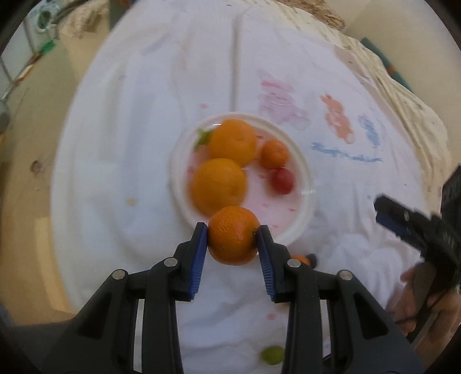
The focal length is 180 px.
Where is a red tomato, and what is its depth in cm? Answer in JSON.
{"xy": [283, 180], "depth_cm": 23.4}
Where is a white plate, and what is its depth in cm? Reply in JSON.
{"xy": [300, 227], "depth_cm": 21.6}
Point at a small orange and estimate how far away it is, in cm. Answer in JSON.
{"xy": [232, 234], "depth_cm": 11.2}
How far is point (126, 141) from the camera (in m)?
0.173
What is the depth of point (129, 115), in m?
0.181
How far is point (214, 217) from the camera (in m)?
0.121
